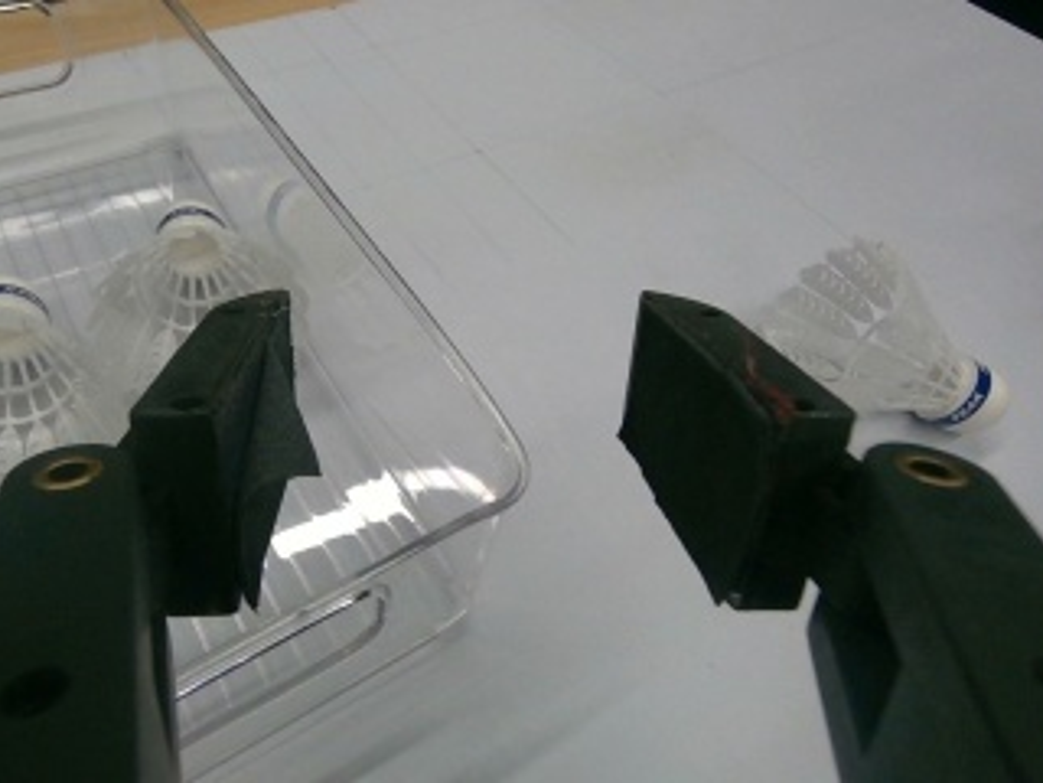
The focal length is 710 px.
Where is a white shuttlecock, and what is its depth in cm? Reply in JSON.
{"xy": [888, 337], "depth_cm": 22.9}
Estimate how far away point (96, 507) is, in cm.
6.9
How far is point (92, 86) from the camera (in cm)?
33.8
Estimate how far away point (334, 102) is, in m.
0.347
